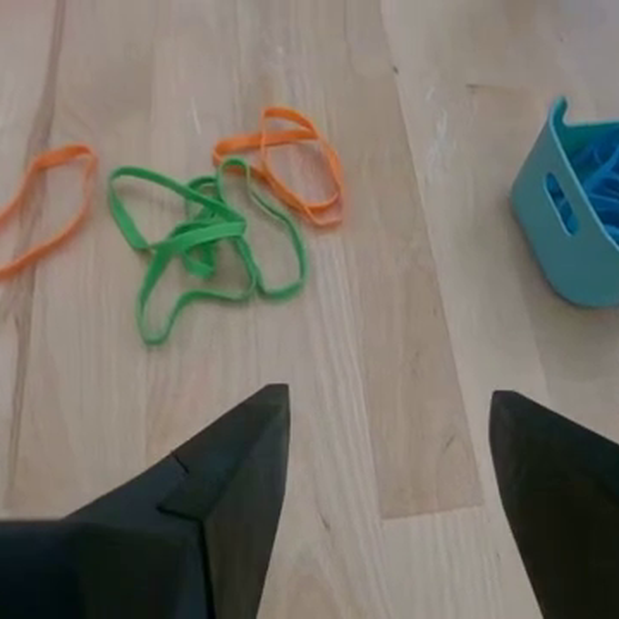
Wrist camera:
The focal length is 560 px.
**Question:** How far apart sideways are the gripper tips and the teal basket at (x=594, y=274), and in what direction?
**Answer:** Best guess: 10.8 centimeters right.

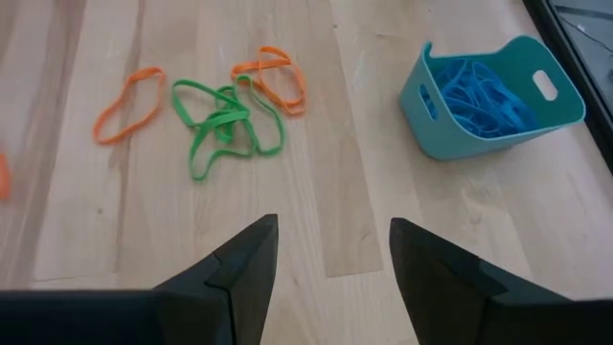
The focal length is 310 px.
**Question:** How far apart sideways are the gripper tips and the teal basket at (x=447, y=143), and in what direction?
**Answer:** Best guess: 10.7 centimeters right.

